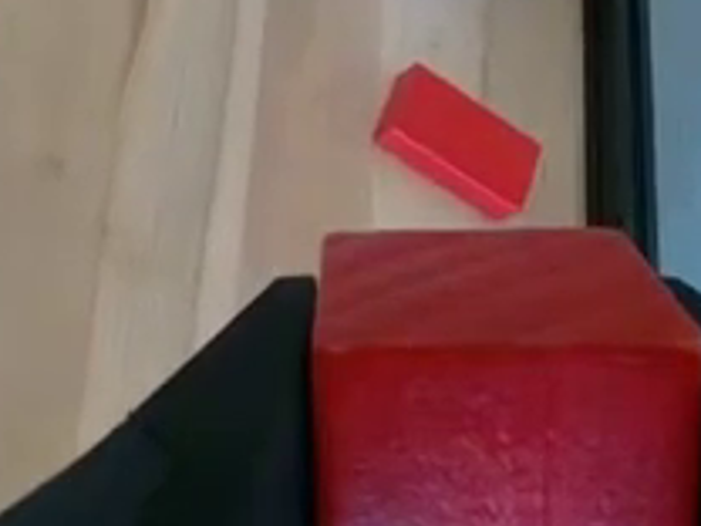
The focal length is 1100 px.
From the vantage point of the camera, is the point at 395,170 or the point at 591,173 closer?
the point at 395,170

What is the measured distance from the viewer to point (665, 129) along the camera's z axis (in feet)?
5.434

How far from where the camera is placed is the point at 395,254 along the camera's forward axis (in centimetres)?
10.5

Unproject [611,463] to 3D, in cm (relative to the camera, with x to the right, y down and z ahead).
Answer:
(2.1, 1.6, 8.8)

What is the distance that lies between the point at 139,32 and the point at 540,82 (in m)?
0.170

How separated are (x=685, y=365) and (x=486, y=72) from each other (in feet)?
1.158

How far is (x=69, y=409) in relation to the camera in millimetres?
322

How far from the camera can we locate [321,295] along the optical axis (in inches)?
3.80

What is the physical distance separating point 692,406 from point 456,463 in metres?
0.019

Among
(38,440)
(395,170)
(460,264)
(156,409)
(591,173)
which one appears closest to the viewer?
(156,409)

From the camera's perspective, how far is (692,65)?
1.720 metres

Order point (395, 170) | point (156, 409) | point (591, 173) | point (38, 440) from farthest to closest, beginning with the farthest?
point (591, 173) → point (395, 170) → point (38, 440) → point (156, 409)

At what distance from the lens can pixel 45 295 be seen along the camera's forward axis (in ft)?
1.064

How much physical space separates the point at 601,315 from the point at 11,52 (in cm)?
27.9

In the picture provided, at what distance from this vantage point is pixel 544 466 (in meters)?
0.088

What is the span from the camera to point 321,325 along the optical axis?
0.296 feet

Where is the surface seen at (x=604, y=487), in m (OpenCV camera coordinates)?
(0.020, 0.018, 0.088)

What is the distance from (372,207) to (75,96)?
110mm

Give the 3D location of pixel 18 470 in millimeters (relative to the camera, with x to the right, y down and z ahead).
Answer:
(-93, 57, 312)

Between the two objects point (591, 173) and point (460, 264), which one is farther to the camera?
point (591, 173)

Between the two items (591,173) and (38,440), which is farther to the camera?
(591,173)

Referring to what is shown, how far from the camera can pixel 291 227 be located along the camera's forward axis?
37.0cm

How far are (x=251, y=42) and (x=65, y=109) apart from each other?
7.3cm
